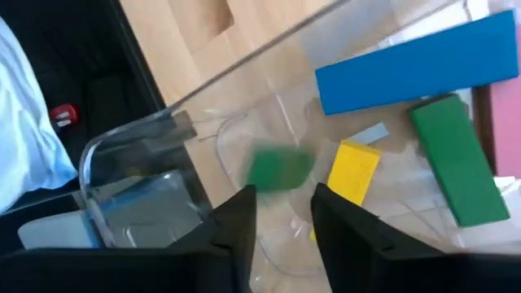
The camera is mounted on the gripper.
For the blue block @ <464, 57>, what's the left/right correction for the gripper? Looks like 8.7 centimetres to the right.
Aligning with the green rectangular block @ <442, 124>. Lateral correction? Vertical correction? Approximately 8.8 centimetres to the right and 1.8 centimetres up.
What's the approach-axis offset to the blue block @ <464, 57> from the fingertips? Roughly 3.7 centimetres.
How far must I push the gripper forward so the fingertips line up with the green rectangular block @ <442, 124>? 4.2 centimetres more.
